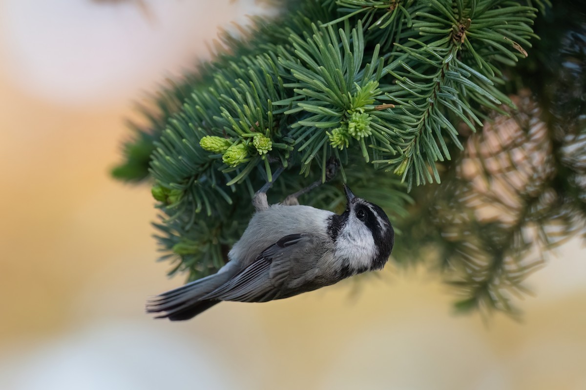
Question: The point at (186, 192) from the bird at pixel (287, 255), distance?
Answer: approx. 7 centimeters

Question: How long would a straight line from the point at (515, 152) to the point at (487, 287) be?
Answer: approx. 6 centimeters

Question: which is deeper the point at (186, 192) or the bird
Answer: the bird

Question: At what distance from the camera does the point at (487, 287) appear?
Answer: approx. 31 centimeters

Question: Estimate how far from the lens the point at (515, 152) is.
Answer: approx. 30 centimeters

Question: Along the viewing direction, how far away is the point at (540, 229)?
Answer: approx. 30 centimeters

